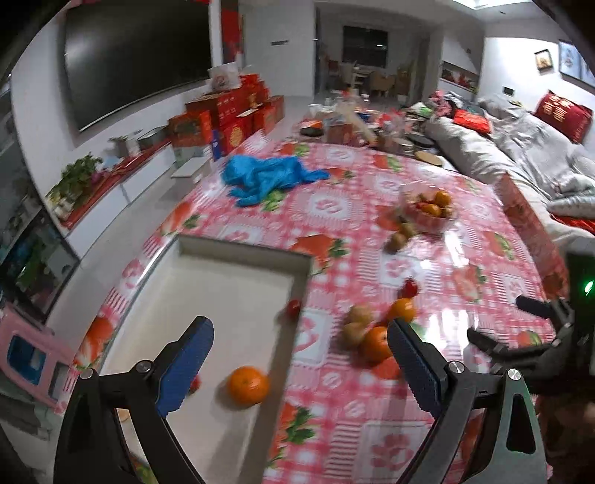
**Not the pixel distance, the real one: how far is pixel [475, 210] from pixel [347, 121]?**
Just about 55.3 centimetres.

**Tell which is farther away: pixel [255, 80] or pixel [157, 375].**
I'd go with pixel [255, 80].

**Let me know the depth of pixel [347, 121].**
It's about 74.0 centimetres away.

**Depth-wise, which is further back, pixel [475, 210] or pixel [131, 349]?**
Pixel [475, 210] is more distant.

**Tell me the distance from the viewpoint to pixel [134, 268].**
It's 27.0 centimetres away.

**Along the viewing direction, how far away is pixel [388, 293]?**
Close to 28.7 centimetres.

